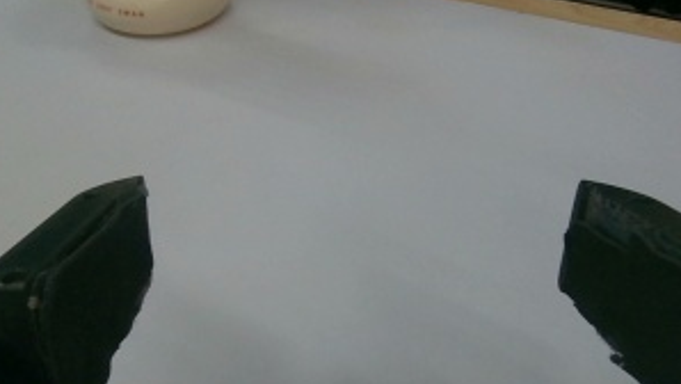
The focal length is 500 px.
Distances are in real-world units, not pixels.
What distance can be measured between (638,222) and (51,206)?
0.720ft

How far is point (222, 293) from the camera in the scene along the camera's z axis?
0.185 meters

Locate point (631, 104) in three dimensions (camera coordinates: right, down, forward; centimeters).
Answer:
(16.3, -5.0, 28.9)

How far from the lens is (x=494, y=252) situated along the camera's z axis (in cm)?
20.6

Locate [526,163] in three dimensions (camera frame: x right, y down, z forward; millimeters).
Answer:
(90, -14, 248)

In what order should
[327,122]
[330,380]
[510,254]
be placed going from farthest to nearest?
[327,122] > [510,254] > [330,380]

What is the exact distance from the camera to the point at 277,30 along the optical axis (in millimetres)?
345

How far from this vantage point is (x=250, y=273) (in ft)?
0.632

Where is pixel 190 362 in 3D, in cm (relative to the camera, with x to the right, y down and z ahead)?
(-5.0, 5.7, 16.5)

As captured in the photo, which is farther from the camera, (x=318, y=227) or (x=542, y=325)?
(x=318, y=227)

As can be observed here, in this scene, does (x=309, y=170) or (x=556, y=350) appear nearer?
(x=556, y=350)

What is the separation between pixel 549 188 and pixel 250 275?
14.2 centimetres

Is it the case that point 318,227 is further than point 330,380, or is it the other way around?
point 318,227

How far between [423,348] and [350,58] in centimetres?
20.2

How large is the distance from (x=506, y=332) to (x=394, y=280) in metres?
0.043

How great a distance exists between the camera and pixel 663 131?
27.0 centimetres

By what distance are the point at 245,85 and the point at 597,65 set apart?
221 millimetres

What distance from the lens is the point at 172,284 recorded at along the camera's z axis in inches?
7.34

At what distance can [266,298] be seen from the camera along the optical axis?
0.185 m

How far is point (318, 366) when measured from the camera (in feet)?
0.546

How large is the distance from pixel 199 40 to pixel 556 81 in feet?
0.754

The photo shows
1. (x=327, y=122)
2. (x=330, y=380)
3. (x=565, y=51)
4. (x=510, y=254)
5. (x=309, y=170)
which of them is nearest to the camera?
(x=330, y=380)

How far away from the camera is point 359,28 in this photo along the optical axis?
0.350 m
